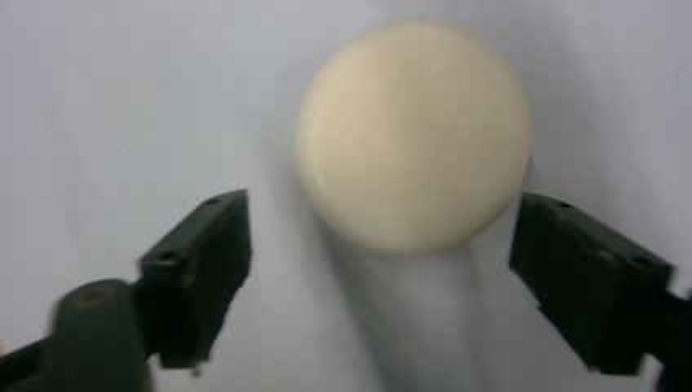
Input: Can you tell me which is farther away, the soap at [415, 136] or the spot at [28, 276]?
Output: The spot at [28, 276].
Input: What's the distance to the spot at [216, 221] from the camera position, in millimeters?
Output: 77 mm.
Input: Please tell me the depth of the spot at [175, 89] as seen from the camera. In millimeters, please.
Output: 131 mm.
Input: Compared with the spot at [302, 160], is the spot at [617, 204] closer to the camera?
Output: No.
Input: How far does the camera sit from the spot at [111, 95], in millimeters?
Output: 132 mm.
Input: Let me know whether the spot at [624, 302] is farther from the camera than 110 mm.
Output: No.
